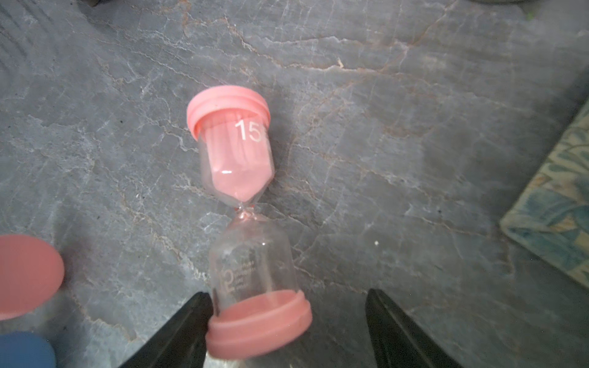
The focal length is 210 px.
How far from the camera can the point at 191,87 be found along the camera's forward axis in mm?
154

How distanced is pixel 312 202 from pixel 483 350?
0.096 metres

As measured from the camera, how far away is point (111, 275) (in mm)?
130

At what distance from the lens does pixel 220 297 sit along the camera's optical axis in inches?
3.19

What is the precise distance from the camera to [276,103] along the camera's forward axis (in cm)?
13.7

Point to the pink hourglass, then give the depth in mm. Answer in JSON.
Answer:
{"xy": [242, 178], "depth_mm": 100}

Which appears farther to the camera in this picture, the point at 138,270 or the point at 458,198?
the point at 138,270

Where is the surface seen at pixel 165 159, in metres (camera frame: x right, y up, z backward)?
(-0.085, 0.015, -0.143)

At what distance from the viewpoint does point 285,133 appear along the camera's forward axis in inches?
5.14

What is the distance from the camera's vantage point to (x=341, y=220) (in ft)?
0.369

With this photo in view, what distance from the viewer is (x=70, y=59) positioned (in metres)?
0.187

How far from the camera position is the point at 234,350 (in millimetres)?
69

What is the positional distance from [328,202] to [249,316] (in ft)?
0.215

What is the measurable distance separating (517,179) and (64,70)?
0.339 metres

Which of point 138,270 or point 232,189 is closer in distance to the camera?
point 232,189

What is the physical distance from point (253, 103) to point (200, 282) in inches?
3.84

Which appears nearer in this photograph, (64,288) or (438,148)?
(438,148)

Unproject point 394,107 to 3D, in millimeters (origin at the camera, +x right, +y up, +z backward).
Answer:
(63, 42, -122)
